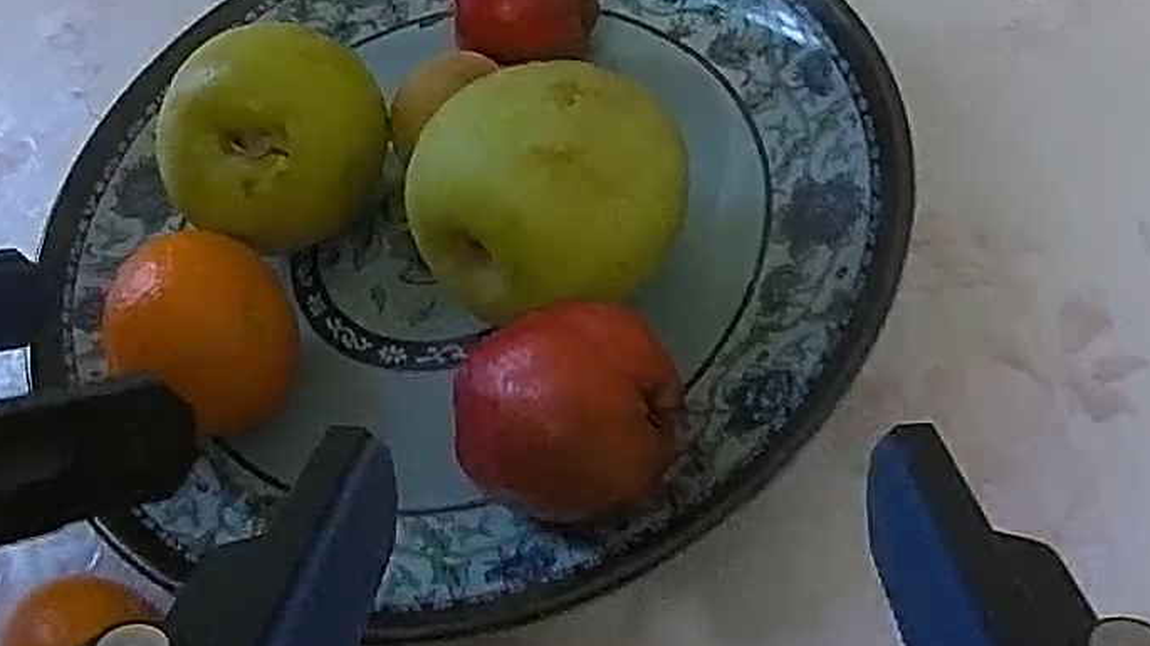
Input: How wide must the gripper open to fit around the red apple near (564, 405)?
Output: 32 mm
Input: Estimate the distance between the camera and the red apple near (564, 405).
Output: 138 mm
